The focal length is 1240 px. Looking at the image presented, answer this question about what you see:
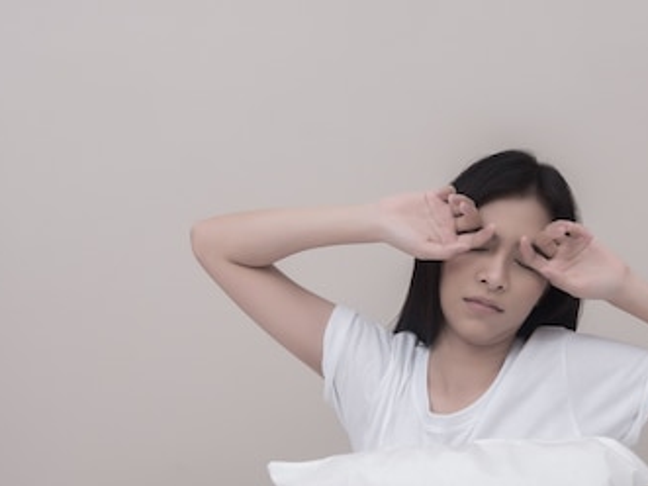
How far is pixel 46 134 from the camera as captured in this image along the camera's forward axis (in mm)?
2353

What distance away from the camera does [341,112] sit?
7.82ft

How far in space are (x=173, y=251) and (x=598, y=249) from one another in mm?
991

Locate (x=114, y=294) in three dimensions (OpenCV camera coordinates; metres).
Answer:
(-0.40, 0.10, 2.37)

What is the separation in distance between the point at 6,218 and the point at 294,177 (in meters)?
0.55

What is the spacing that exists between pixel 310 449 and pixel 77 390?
1.51 ft

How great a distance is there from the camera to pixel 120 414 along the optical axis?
7.81ft

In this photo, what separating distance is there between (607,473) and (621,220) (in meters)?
1.02

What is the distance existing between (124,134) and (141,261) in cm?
24

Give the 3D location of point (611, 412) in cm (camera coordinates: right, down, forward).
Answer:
(40, 23, 169)

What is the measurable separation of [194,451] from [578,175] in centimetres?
92

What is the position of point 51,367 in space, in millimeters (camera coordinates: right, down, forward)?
(-517, 237, 2370)

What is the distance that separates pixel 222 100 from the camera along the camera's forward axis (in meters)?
2.37

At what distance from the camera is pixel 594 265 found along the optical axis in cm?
162

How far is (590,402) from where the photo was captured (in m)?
1.69

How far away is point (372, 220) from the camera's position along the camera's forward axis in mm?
1655

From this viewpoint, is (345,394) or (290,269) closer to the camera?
(345,394)

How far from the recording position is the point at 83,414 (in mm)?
2374

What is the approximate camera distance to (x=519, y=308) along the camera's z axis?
1.65 meters

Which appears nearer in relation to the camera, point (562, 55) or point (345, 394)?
point (345, 394)

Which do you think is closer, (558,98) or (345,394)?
(345,394)
